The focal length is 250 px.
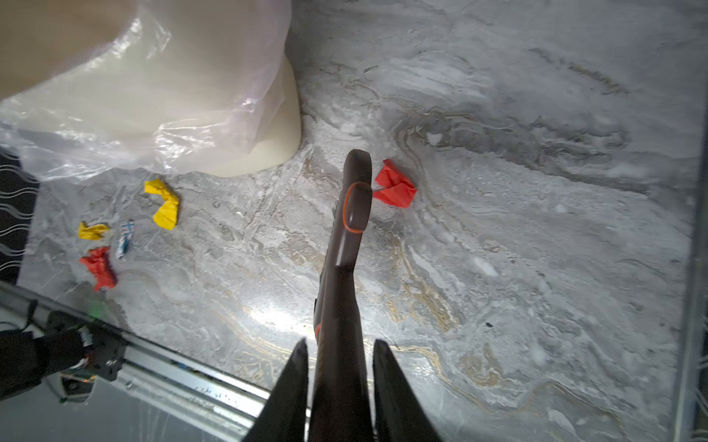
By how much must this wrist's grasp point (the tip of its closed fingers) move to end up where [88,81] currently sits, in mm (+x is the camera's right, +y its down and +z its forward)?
(-164, -133, 67)

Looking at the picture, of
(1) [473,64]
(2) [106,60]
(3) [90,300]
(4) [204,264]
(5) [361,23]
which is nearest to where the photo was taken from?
(2) [106,60]

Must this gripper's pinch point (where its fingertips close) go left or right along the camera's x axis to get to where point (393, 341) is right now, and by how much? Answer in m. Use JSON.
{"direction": "right", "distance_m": 0.074}

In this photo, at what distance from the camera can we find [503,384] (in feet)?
1.013

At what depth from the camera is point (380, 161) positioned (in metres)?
0.373

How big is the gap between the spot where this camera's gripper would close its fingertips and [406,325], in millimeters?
281

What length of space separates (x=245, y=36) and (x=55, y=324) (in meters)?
0.662

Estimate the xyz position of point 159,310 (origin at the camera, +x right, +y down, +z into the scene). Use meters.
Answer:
(-0.326, 0.161, 0.447)

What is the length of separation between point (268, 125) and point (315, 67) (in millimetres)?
191

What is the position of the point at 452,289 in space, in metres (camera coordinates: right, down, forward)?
(0.150, 0.093, 0.333)

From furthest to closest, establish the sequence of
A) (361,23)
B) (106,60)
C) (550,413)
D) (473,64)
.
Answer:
1. (361,23)
2. (473,64)
3. (550,413)
4. (106,60)

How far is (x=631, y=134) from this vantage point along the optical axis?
30.1 centimetres

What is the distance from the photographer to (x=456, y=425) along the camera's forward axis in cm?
31.7

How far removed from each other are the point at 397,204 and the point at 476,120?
15.6 cm

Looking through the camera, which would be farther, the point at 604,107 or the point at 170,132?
the point at 604,107

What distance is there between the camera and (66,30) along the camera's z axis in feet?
0.854

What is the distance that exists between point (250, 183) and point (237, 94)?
221 mm

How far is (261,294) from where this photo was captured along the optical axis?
401 mm

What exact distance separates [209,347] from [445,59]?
0.566 m

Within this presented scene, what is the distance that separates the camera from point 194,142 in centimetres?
22.9

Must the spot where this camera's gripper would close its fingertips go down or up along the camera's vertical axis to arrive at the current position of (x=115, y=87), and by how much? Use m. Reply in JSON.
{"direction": "up", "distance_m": 0.132}

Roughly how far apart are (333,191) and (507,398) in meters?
0.340

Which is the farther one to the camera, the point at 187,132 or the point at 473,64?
the point at 473,64

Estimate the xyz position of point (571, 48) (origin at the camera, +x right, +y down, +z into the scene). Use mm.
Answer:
(302, -206, 325)

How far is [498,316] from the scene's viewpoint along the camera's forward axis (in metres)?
0.317

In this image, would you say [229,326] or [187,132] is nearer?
[187,132]

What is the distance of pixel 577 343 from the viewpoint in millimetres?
294
